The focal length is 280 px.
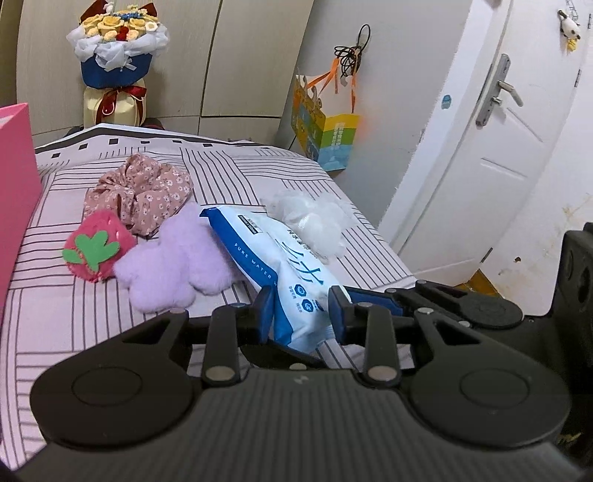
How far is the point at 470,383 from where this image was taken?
0.049m

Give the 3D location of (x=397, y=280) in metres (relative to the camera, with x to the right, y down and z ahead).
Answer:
(0.107, 0.056, 0.287)

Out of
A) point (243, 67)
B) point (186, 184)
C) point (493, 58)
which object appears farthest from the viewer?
point (243, 67)

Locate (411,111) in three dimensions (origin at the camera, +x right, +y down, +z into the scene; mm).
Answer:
(265, -277, 572)

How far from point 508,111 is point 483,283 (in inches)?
40.72

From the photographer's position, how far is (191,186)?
0.893 feet

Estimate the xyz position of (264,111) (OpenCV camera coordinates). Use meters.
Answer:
(-0.140, -0.471, 1.031)

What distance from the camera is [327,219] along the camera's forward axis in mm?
268

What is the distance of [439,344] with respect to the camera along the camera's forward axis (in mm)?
68

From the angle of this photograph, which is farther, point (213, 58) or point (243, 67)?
point (243, 67)

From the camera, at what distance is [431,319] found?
8.7cm

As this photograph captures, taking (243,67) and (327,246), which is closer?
(327,246)

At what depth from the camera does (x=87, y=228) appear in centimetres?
17.1

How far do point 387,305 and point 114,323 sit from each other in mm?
190

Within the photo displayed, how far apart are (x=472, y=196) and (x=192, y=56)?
104.5 centimetres

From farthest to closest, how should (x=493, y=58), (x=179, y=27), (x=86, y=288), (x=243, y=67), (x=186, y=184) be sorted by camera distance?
(x=243, y=67), (x=179, y=27), (x=493, y=58), (x=186, y=184), (x=86, y=288)

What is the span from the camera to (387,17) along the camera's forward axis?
57.0 cm

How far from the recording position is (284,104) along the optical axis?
1055 mm

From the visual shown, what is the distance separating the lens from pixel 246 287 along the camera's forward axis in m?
0.221

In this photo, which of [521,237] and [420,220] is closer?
[420,220]

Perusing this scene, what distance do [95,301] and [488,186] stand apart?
1.050 metres

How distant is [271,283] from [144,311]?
9.4 cm

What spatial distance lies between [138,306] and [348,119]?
65.5 cm
